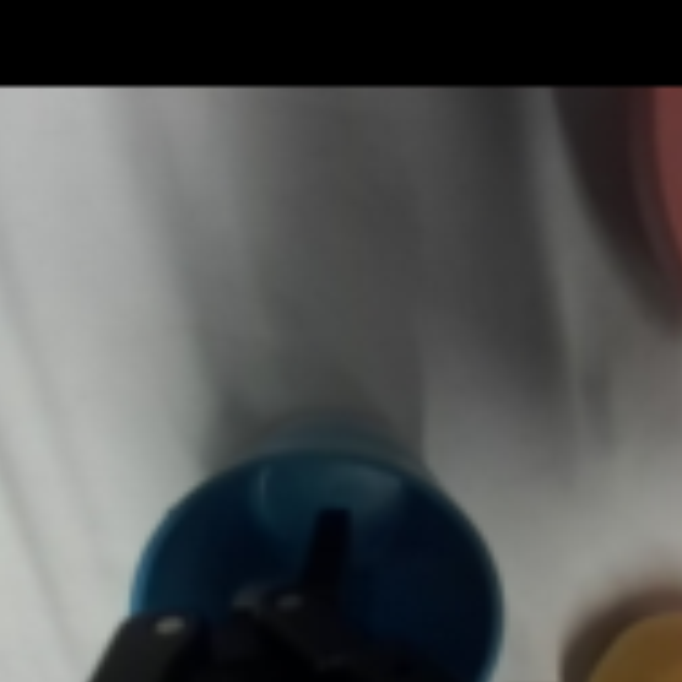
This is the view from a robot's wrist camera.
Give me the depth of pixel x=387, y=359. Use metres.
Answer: ~0.205 metres.
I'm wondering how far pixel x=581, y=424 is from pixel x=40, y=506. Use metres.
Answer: ~0.177 metres.
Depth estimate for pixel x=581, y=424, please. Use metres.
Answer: ~0.203 metres.
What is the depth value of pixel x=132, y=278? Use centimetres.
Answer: ~20.7 centimetres.
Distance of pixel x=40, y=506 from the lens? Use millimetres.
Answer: ~219 millimetres.
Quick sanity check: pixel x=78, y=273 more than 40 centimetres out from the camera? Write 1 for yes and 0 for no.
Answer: 0
